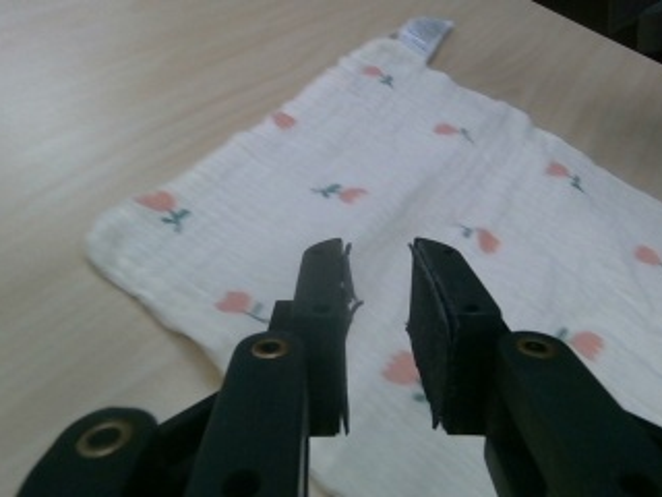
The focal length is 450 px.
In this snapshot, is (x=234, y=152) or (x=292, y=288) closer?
(x=292, y=288)

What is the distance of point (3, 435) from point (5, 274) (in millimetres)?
68

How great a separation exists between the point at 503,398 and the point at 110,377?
0.153 metres

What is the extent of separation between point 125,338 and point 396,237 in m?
0.139

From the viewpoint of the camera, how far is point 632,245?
0.272 m

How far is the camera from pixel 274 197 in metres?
0.242

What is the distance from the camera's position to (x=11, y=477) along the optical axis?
0.147 metres

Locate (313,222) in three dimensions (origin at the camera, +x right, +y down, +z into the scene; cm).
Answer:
(-0.9, -1.4, 23.6)

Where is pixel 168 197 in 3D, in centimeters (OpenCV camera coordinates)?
(-8.2, -2.6, 22.9)

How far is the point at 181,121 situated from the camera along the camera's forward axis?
26.5 centimetres

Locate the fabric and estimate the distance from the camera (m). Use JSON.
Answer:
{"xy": [435, 195], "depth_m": 0.266}

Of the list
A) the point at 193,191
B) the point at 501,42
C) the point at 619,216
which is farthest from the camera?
the point at 501,42

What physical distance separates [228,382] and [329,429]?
0.079 ft

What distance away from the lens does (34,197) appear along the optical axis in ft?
0.703

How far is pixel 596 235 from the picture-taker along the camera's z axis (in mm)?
271

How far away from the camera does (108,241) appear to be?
20.7 centimetres

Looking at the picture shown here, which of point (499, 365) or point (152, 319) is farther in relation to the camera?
point (152, 319)

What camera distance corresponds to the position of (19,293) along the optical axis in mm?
185
